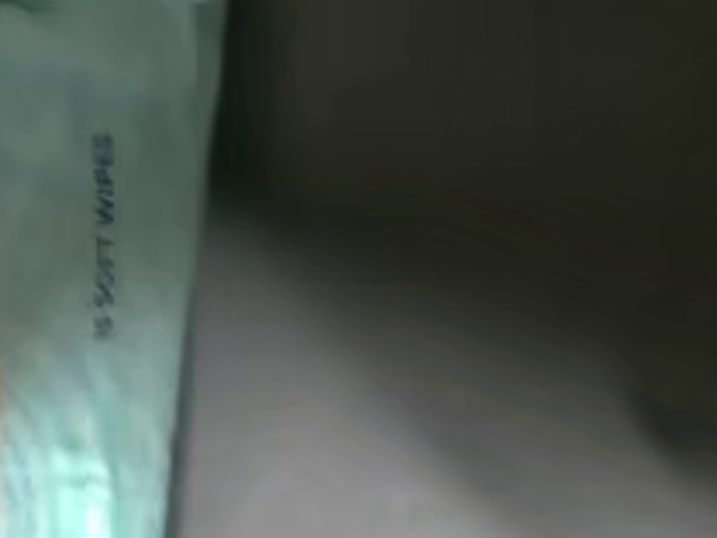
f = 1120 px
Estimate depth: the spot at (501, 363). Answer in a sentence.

From the viewpoint of this photo, the spot at (501, 363) is 13.1 cm away.

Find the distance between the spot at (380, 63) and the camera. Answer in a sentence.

The depth of the spot at (380, 63) is 13.0 cm.

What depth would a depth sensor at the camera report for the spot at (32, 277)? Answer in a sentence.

The camera is separated from the spot at (32, 277) by 11.3 cm.

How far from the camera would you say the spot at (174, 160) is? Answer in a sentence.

The estimated depth of the spot at (174, 160) from the camera is 12.6 cm.

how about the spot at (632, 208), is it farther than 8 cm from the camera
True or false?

true

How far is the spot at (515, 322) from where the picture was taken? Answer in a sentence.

Relative to the camera, the spot at (515, 322) sits at a depth of 13.0 cm.

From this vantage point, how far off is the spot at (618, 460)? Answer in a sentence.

Seen from the camera, the spot at (618, 460) lies at a depth of 12.9 cm.

